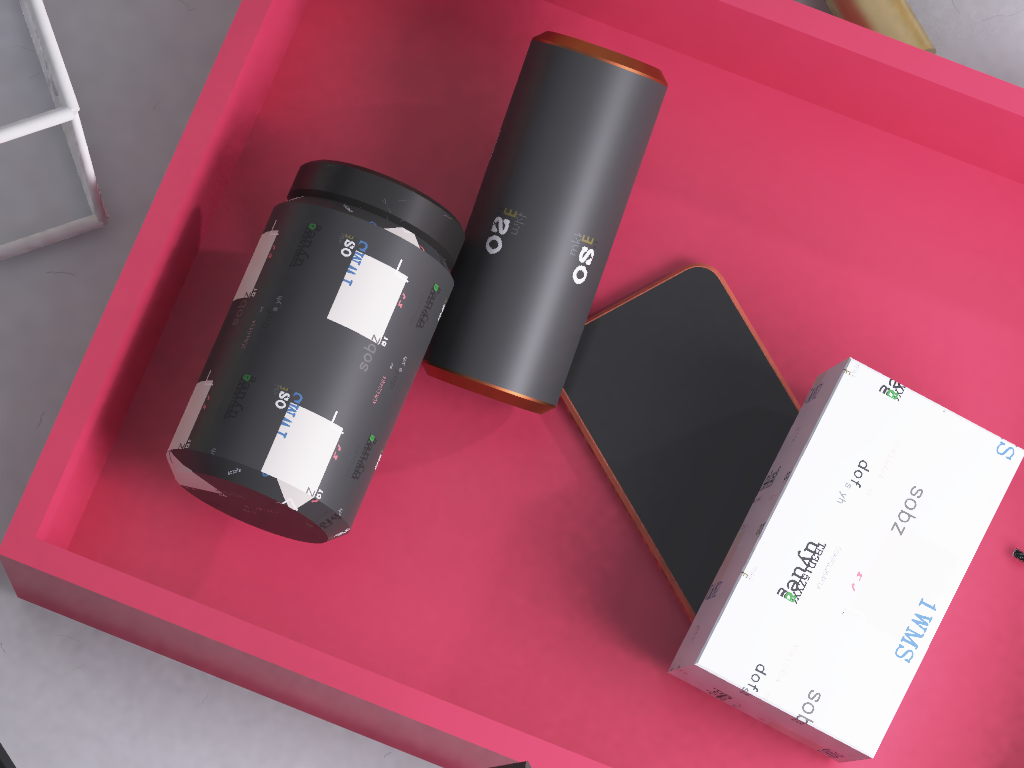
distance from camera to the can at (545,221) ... 1.64 m.
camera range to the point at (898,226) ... 1.71 m.
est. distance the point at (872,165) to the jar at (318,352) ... 0.25 m.
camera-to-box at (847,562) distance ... 1.60 m.
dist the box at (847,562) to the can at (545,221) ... 0.17 m.
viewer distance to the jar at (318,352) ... 1.60 m.
